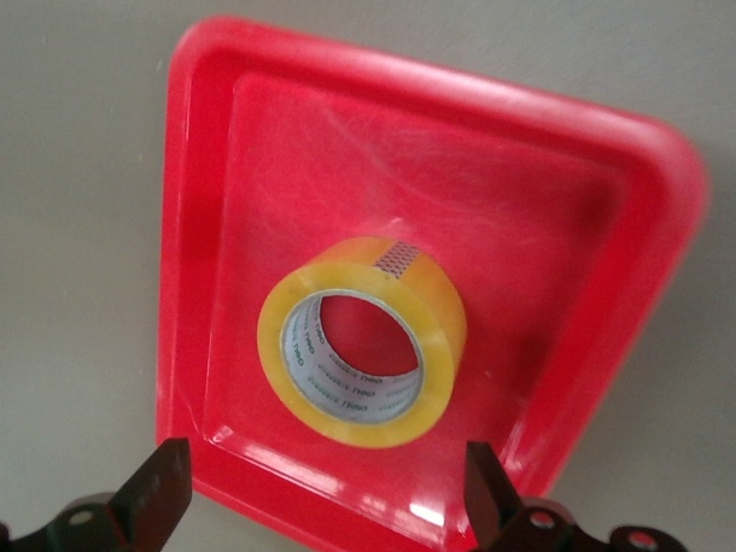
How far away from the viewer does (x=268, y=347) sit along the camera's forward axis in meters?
0.266

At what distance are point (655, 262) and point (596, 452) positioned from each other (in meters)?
0.134

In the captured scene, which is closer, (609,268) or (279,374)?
(609,268)

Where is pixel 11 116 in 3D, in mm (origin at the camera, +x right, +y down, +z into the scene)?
(-257, -115, 333)

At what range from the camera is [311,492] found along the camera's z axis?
1.174 feet

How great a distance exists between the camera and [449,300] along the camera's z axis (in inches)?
9.94

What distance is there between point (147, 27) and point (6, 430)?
447mm

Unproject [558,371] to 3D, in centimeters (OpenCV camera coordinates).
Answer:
(10.4, 5.2, 25.4)

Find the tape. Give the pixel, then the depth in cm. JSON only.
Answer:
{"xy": [361, 340], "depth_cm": 30.1}

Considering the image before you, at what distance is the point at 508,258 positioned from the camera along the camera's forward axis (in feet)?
0.828

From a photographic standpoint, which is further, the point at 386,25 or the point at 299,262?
the point at 299,262

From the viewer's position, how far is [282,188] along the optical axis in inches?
11.08

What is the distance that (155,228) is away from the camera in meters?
0.326

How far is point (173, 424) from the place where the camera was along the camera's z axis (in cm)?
34.9

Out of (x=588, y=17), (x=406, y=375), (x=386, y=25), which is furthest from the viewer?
(x=406, y=375)

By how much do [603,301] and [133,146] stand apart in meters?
0.300

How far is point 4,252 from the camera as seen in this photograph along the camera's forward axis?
0.387m

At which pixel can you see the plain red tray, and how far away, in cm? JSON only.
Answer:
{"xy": [554, 209], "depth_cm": 23.6}

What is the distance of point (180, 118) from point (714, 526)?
0.382m
